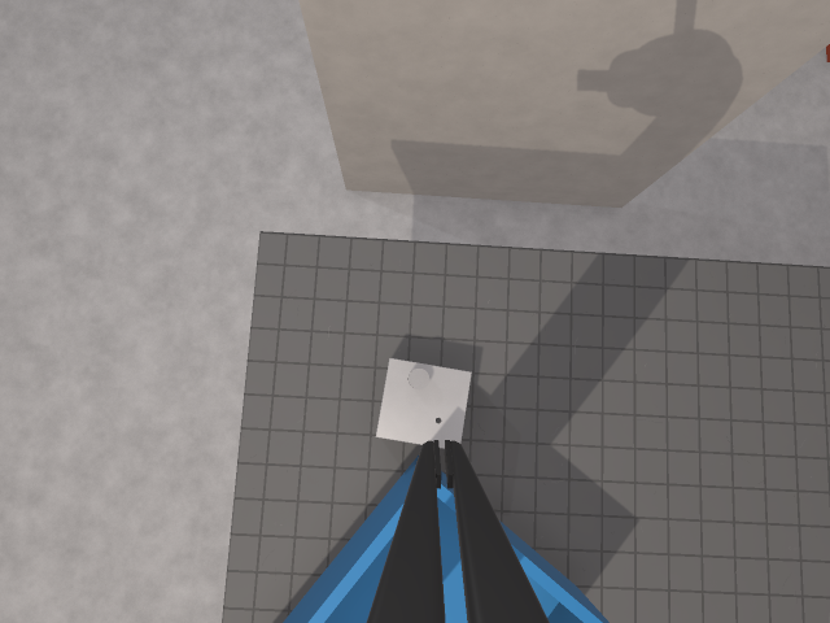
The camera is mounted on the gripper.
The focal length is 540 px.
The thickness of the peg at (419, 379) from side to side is 19 millimeters.
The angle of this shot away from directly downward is 8°.
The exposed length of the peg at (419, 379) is 11 millimeters.
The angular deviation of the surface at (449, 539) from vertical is 90°.
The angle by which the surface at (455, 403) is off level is 0°.
